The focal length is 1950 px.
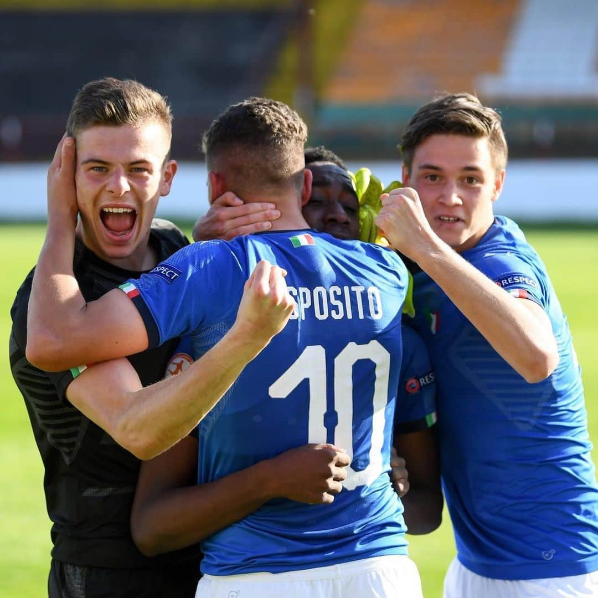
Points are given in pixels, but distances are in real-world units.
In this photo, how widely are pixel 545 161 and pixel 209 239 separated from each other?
4558cm

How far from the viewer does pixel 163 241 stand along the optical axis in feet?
21.7

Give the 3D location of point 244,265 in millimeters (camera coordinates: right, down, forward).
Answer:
(-142, -86, 5082)

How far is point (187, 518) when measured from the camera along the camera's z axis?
514 centimetres

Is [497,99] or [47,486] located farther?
[497,99]

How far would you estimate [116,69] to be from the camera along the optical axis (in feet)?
200

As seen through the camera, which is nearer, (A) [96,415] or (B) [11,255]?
(A) [96,415]

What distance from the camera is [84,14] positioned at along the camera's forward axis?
64.3 meters

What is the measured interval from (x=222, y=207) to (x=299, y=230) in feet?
0.96

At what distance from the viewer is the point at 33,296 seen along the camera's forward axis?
200 inches

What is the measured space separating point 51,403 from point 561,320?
181 centimetres

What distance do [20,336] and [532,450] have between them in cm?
172

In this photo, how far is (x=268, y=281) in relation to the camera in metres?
4.32

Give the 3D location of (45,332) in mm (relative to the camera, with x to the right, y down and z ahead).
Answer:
(-632, 83, 4871)

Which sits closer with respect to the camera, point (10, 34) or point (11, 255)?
point (11, 255)

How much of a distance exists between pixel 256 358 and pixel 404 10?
6157 centimetres

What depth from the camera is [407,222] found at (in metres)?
5.49

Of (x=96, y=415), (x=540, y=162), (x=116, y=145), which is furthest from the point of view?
(x=540, y=162)

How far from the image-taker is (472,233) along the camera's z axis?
6.55m

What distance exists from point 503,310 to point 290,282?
0.64 meters

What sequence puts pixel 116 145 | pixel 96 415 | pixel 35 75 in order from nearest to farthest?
pixel 96 415 < pixel 116 145 < pixel 35 75

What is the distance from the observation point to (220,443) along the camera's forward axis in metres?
5.16

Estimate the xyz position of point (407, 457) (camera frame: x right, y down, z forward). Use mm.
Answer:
(356, 520, 6418)
